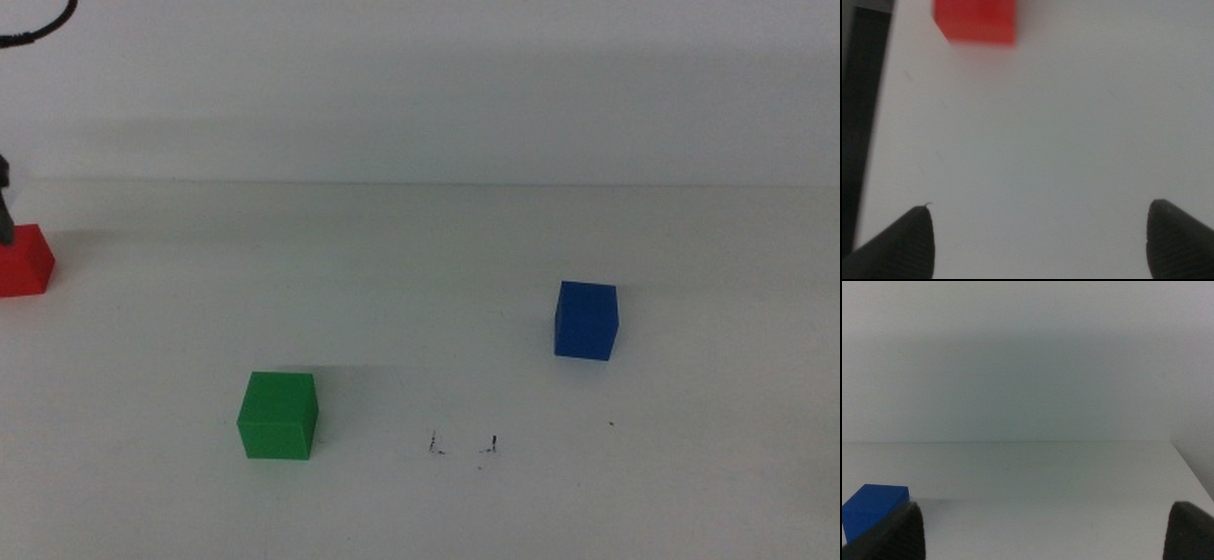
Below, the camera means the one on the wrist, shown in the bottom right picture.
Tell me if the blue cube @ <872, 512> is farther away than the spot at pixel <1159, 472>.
No.
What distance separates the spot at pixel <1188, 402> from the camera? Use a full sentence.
The distance from the camera to the spot at pixel <1188, 402> comes out to 0.636 m.
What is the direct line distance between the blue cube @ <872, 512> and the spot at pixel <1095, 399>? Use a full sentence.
The distance separating the blue cube @ <872, 512> and the spot at pixel <1095, 399> is roughly 0.382 m.
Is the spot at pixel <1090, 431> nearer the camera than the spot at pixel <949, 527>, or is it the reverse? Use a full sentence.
Of the spot at pixel <1090, 431> and the spot at pixel <949, 527>, the one in front from the camera's view is the spot at pixel <949, 527>.
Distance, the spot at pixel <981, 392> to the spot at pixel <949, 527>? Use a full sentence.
The actual distance between the spot at pixel <981, 392> and the spot at pixel <949, 527> is close to 0.253 m.
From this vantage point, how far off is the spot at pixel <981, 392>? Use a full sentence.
The picture puts the spot at pixel <981, 392> at a depth of 0.635 m.
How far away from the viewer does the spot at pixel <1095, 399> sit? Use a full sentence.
The distance from the camera to the spot at pixel <1095, 399> comes out to 0.636 m.
